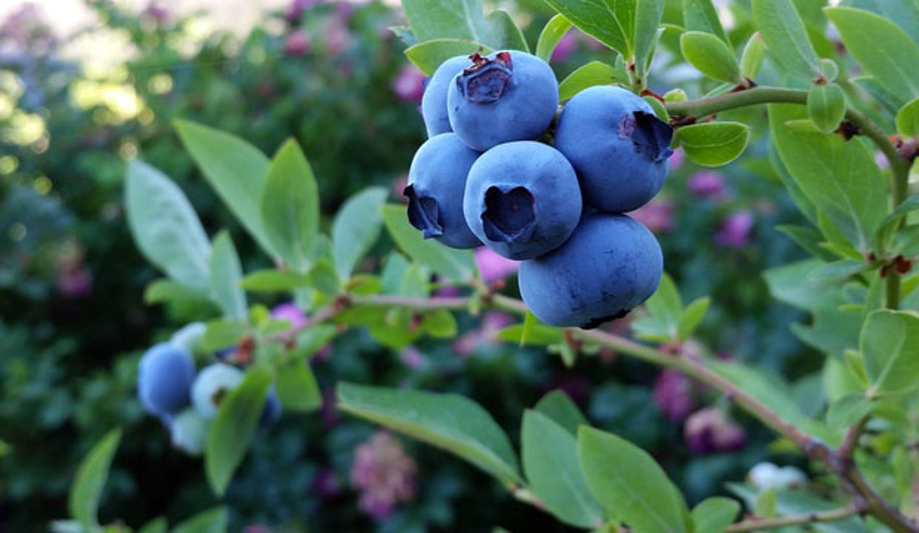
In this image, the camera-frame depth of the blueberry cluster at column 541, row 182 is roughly 5.8 in.
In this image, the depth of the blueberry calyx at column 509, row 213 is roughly 5.9 in.
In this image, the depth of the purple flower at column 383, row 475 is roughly 20.9 in.
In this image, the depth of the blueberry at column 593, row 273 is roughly 6.1 in.
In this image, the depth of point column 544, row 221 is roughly 5.8 in.
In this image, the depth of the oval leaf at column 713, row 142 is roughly 6.4 in.
